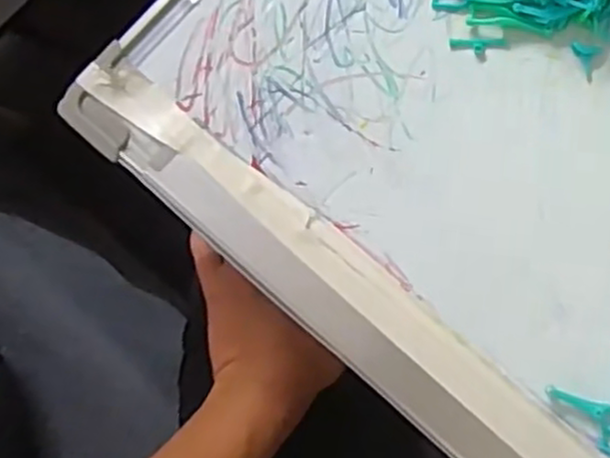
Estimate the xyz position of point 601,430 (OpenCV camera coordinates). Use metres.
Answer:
(0.154, 0.105, 0.363)

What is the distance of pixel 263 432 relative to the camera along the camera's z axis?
45.5 centimetres

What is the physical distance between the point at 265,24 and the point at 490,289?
201mm

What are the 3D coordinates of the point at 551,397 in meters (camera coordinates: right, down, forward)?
(0.130, 0.089, 0.370)

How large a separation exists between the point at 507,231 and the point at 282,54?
16.6 cm

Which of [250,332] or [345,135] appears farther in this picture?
[250,332]

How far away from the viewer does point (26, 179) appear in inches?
28.79

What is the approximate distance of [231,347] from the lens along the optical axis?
514 mm

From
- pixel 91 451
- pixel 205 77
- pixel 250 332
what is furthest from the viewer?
pixel 91 451

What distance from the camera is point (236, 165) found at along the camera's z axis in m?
0.407

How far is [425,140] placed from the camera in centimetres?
39.4

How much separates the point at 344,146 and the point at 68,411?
0.386 meters

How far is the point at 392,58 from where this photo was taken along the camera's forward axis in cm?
39.9

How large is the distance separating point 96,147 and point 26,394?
296mm

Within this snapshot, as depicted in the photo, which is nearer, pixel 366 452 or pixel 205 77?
pixel 205 77

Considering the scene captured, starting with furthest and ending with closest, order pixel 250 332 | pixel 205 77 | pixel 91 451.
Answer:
pixel 91 451, pixel 250 332, pixel 205 77

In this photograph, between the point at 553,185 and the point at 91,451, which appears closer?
the point at 553,185

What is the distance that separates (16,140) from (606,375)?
0.562m

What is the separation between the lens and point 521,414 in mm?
375

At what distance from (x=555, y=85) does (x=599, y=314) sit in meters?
0.129

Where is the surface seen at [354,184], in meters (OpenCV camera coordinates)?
(0.029, -0.025, 0.402)

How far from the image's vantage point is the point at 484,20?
0.380m

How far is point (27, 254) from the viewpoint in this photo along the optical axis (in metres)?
0.657
